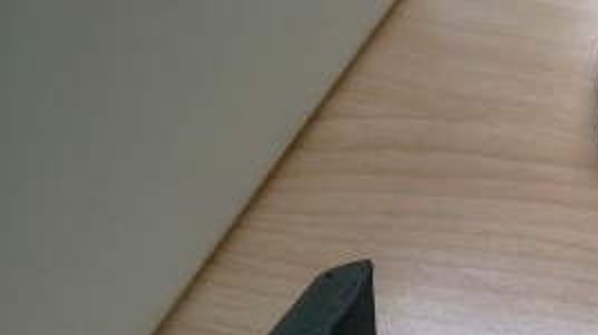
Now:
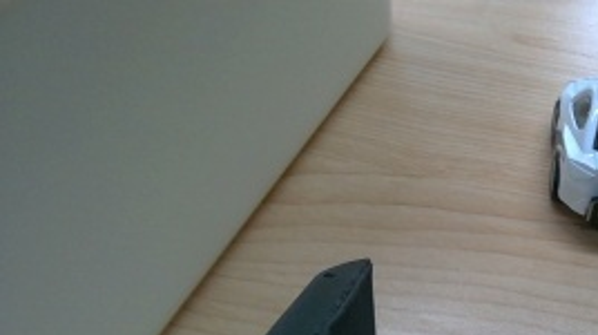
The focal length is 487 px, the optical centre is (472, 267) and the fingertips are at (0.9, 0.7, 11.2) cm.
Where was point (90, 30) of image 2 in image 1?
out of view
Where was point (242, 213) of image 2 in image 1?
[263, 168]
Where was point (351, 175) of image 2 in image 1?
[383, 119]
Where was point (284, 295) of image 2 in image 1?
[313, 250]
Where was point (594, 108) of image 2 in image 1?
out of view
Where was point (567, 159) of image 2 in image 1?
out of view
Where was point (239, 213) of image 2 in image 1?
[260, 170]
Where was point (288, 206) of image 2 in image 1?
[317, 153]
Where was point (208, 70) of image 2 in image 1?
out of view
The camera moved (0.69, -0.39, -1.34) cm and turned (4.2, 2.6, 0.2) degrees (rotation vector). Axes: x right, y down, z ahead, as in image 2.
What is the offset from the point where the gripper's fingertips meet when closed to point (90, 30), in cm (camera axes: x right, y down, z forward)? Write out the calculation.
In image 1: out of view, so can't triangulate
Estimated depth ≈ 9.6 cm
Right of the camera = (x - centre x) * depth / focal length = (90 - 472) * 9.6 / 487 = -7.5 cm
Down from the camera = (y - centre y) * depth / focal length = (30 - 267) * 9.6 / 487 = -4.7 cm
Offset = (right, down, depth) - fingertips = (-7.5, -4.7, 9.6) - (0.9, 0.7, 11.2) = (-8.4, -5.4, -1.6) cm
Between the fingers? no
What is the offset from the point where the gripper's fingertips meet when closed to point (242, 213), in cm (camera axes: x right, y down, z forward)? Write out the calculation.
In image 1: (263, 168)
Lens distortion: small
Without the rotation = (263, 168) rotated by (-4.2, -2.6, -0.2) degrees = (239, 204)
Disparity in y = 204 - 213 = -9 px, too small to triangulate
Estimated depth ≈ 15.7 cm
Right of the camera = (x - centre x) * depth / focal length = (242 - 472) * 15.7 / 487 = -7.4 cm
Down from the camera = (y - centre y) * depth / focal length = (213 - 267) * 15.7 / 487 = -1.7 cm
Offset = (right, down, depth) - fingertips = (-7.4, -1.7, 15.7) - (0.9, 0.7, 11.2) = (-8.3, -2.4, 4.5) cm
Between the fingers? no
